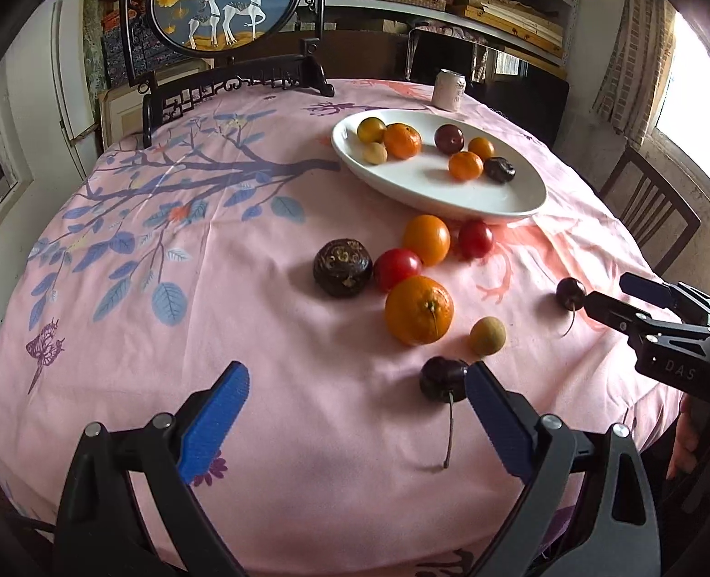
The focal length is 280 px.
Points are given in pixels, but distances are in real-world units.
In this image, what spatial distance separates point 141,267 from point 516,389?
0.965 ft

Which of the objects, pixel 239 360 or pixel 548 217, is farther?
pixel 548 217

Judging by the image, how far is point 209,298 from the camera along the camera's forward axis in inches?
6.86

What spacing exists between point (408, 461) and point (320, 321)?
0.318 feet

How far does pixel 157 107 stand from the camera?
342mm

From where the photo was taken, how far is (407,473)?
0.387 ft

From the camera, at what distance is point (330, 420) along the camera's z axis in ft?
0.444

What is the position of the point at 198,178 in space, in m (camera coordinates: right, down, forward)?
(-0.178, -0.124, 0.265)

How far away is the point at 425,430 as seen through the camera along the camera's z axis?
5.27 inches

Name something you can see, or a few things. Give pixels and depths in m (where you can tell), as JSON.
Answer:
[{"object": "smaller orange fruit", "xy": [426, 238], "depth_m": 0.190}, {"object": "white drink can", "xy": [448, 89], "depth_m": 0.448}, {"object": "tan longan", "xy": [488, 335], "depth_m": 0.153}, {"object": "stand", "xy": [218, 30]}, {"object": "white oval plate", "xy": [493, 203], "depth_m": 0.263}, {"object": "dark wrinkled fruit", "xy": [342, 267], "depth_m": 0.175}]

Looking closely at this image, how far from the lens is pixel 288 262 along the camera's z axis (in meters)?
0.198

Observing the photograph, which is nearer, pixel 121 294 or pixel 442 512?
pixel 442 512

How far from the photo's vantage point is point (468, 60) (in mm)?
1789

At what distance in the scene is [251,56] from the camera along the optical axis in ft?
2.715

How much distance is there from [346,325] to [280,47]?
1265mm

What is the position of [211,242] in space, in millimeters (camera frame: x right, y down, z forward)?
(-116, -37, 204)

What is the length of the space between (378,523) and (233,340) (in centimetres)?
13.2

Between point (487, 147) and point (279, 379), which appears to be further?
point (487, 147)
